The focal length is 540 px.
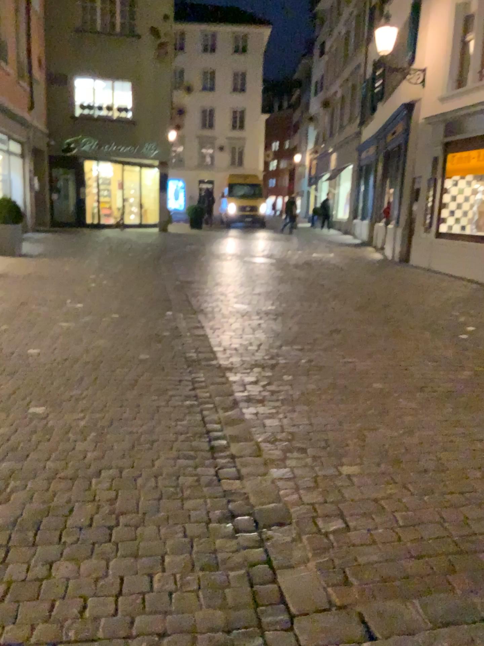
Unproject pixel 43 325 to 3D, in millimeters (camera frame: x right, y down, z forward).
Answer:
(-1789, 87, 4863)

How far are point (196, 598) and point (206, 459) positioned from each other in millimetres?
979

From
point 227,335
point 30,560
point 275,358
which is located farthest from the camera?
point 227,335

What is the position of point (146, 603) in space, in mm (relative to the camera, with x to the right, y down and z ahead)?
(-310, 938, 1762)

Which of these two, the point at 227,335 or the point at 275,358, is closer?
the point at 275,358

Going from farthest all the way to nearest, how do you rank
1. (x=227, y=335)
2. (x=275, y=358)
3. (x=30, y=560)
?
(x=227, y=335) → (x=275, y=358) → (x=30, y=560)

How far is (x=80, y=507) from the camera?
224cm

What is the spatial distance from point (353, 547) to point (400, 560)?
181 mm

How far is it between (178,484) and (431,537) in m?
1.11

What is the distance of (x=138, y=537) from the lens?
2.08 meters

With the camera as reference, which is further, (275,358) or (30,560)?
(275,358)

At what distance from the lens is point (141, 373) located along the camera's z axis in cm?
391

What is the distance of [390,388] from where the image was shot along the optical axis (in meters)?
3.87

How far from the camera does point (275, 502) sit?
240 cm

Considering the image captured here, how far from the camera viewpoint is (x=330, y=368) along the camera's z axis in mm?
4258

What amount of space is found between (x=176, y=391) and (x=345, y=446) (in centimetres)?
124

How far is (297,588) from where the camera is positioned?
6.16ft

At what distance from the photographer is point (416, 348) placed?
490 cm

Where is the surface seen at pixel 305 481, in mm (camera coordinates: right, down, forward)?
(307, 796, 2584)

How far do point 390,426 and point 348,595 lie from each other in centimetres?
152

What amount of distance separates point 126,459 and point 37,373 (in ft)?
4.54

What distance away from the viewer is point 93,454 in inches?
106
